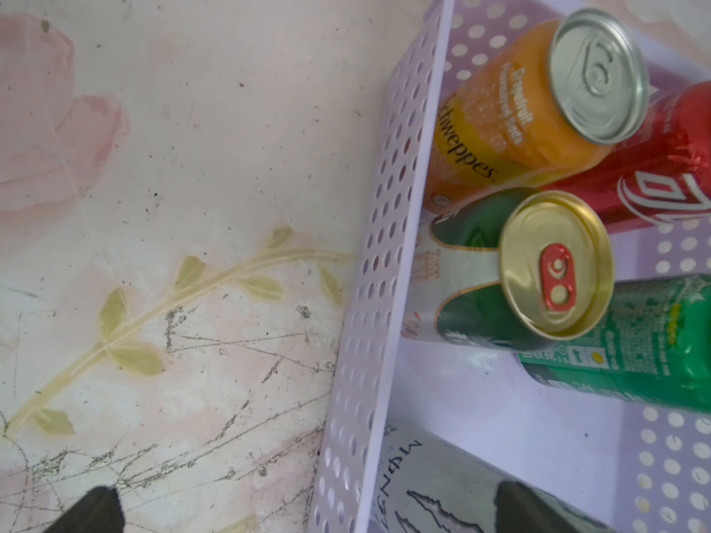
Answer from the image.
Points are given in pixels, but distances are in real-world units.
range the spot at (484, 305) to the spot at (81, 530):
0.142 m
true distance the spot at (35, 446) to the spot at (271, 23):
0.266 m
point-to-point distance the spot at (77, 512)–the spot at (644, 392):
0.253 m
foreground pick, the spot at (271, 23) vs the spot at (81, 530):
The spot at (81, 530)
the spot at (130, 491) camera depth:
0.193 m
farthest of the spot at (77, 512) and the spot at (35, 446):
The spot at (35, 446)
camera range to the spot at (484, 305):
0.160 m
